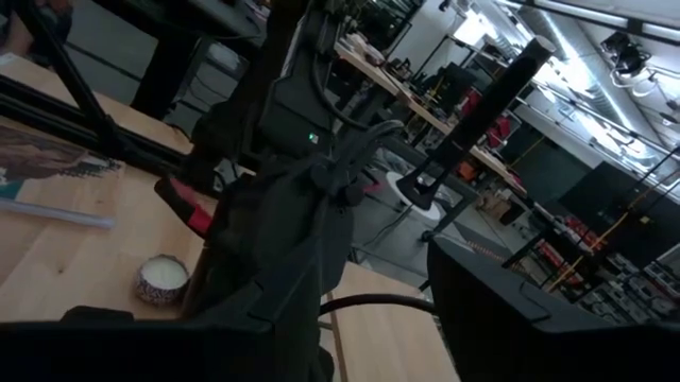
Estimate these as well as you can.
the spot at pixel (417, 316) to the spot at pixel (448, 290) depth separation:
43 centimetres
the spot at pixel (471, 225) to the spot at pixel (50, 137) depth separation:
399 centimetres
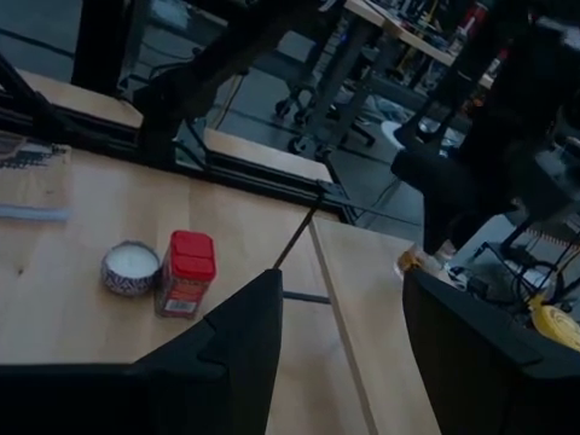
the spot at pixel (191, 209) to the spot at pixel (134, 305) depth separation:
17 centimetres
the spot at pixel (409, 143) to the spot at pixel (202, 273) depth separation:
141 centimetres
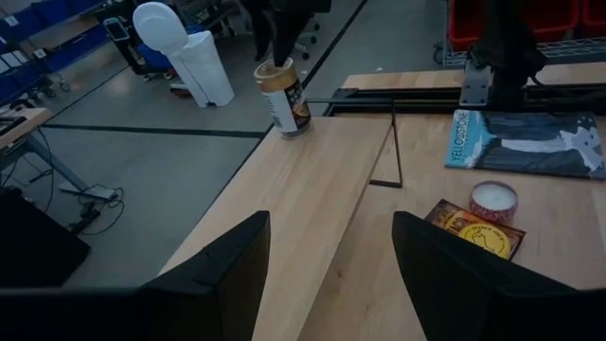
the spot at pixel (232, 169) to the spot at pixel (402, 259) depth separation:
196 centimetres
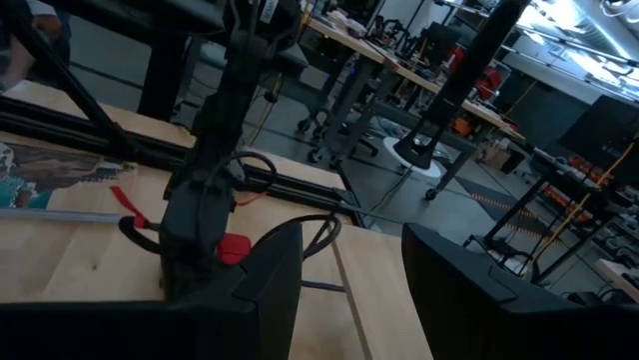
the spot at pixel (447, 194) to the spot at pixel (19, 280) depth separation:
323 centimetres
